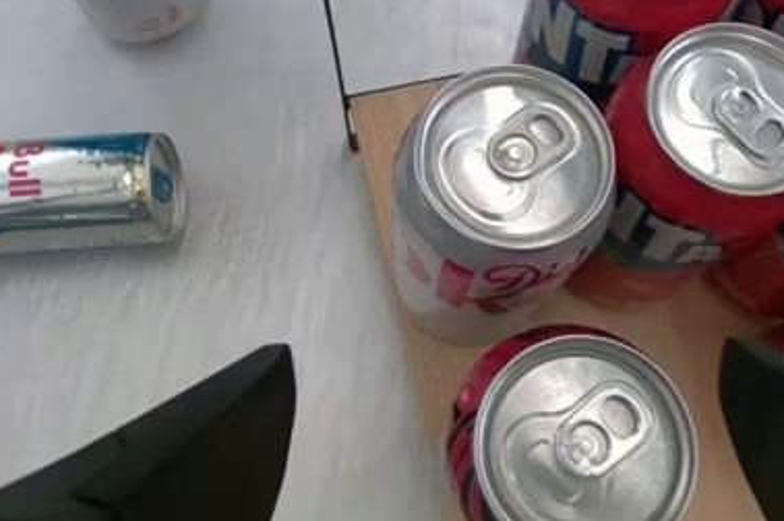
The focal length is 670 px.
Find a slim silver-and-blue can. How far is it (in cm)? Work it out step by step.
Position in the image: (71, 191)
Edge pixels: (7, 140), (14, 252)
Apparent size = √((14 − 7)² + (252 − 140)²) = 112 px
True size ≈ 5.1 cm
Distance from the camera = focal length × true size ÷ apparent size = 670 × 5.1 ÷ 112 = 30.5 cm
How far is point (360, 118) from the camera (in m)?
0.32
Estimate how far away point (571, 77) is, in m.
0.24
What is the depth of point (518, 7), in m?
0.39
